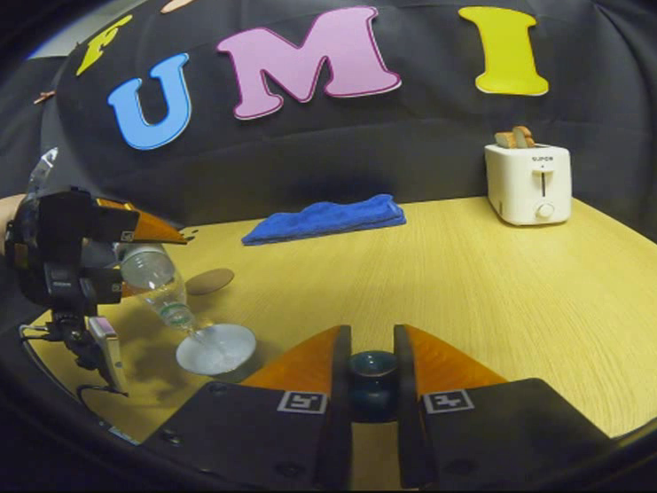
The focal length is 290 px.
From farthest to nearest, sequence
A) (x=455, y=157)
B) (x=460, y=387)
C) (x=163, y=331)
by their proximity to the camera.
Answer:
(x=455, y=157)
(x=163, y=331)
(x=460, y=387)

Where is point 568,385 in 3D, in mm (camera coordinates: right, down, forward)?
(185, 136, 140)

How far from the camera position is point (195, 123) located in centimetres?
60.4

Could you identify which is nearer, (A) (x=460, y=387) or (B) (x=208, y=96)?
(A) (x=460, y=387)

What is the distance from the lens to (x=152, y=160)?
0.68 meters

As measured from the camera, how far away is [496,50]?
36.6cm

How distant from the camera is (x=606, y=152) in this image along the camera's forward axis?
405 mm

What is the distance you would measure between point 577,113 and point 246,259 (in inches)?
32.63

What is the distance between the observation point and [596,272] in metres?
0.24

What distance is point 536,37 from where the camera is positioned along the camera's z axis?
0.31m

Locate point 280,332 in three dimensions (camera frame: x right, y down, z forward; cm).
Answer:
(-6.0, 11.7, 32.7)

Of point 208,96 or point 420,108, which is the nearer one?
point 420,108

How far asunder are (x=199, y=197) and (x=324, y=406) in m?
0.79

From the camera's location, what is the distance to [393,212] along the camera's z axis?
561mm

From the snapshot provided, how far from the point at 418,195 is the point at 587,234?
39.3 centimetres

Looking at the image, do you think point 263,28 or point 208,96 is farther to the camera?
point 208,96

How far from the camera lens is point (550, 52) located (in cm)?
32.1

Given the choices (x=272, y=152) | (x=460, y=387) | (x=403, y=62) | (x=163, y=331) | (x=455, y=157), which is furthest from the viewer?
(x=272, y=152)

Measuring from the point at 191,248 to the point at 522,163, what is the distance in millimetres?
770

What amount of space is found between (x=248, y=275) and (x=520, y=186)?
0.50 metres

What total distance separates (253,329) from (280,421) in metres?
0.30

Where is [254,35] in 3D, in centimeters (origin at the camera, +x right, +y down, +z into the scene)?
(-19.5, -53.3, 45.7)

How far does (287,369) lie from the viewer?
100 mm
